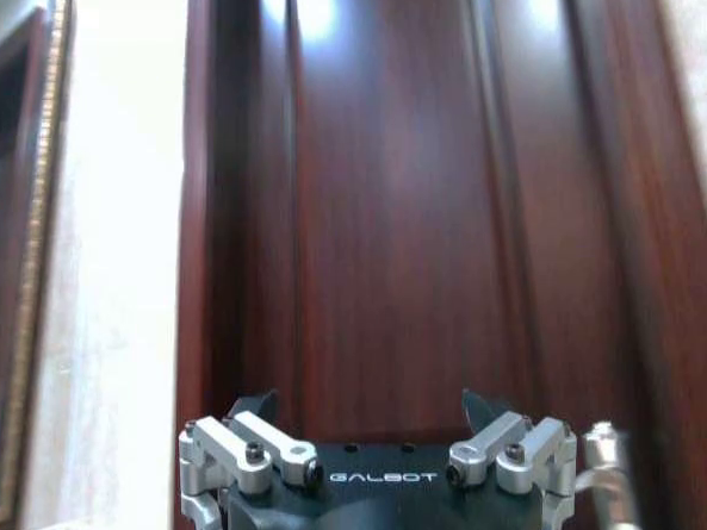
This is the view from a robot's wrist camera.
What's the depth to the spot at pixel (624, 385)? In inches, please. 20.0 inches
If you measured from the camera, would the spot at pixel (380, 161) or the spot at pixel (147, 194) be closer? the spot at pixel (380, 161)
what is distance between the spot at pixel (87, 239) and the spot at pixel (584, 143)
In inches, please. 45.6 inches
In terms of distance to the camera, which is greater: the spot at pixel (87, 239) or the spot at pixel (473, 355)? the spot at pixel (87, 239)
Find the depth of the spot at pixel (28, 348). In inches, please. 33.1 inches
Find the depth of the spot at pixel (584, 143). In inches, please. 22.7 inches
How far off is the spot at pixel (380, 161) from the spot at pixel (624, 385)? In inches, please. 18.5 inches
